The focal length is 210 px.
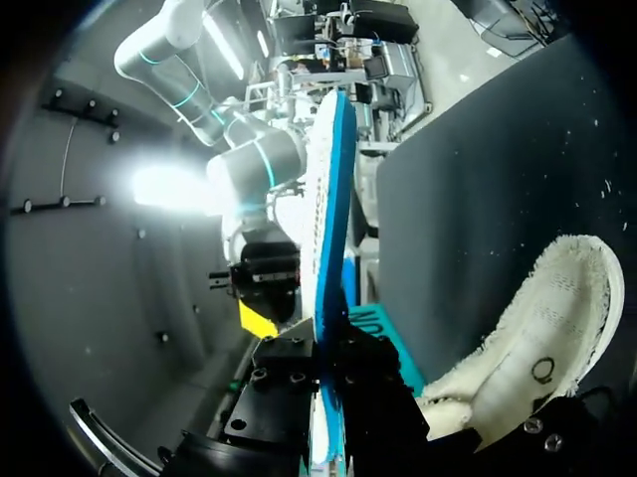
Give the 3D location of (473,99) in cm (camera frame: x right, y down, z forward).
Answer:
(15.3, -14.9, 13.6)

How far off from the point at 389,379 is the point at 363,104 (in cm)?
326.0

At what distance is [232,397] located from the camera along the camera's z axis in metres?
2.637

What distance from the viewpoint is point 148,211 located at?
189.4 cm

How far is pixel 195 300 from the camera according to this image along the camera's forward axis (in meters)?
2.902

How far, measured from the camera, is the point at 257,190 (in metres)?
0.330

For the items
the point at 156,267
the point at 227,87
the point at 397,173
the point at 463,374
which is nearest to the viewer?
the point at 463,374

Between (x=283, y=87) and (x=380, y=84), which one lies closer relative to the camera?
(x=283, y=87)

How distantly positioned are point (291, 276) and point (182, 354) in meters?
3.476

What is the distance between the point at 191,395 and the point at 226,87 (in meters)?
5.619

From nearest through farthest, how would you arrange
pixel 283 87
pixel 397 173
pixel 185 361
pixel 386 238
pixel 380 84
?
1. pixel 397 173
2. pixel 386 238
3. pixel 283 87
4. pixel 380 84
5. pixel 185 361

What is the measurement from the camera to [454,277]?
0.225m

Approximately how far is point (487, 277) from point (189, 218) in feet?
11.367

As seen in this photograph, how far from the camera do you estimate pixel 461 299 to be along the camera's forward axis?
0.680ft

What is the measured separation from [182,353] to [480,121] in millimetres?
3713

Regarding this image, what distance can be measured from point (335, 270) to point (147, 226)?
2842 mm

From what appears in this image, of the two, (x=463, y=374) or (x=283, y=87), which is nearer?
(x=463, y=374)

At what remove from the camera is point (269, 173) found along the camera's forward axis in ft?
1.064

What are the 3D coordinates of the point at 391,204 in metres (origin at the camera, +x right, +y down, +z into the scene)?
(0.154, -0.092, 0.462)

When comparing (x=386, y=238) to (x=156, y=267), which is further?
(x=156, y=267)

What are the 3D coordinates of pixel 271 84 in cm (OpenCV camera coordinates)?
(-50.4, -150.7, 152.2)

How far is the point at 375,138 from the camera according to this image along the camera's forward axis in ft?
9.018

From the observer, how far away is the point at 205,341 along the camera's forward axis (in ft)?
9.845
